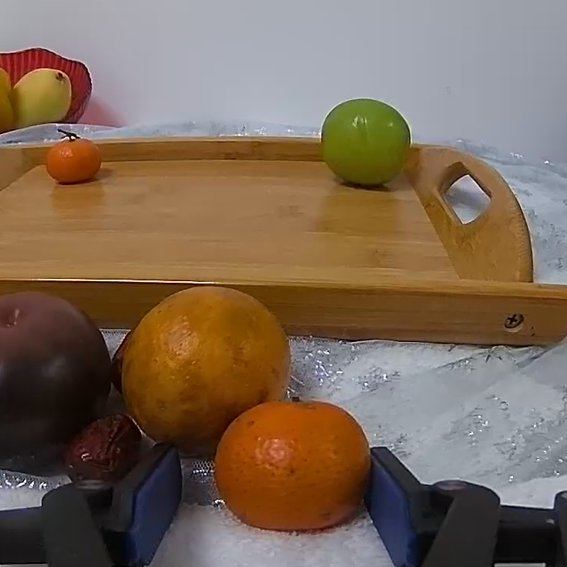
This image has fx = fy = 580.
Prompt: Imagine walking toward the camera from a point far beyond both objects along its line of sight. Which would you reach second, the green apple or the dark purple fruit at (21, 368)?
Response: the dark purple fruit

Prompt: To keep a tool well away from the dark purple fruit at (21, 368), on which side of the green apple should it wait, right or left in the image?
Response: right

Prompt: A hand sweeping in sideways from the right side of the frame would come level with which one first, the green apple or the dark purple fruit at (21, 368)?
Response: the green apple

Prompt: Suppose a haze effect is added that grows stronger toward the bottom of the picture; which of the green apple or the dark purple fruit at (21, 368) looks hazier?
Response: the dark purple fruit

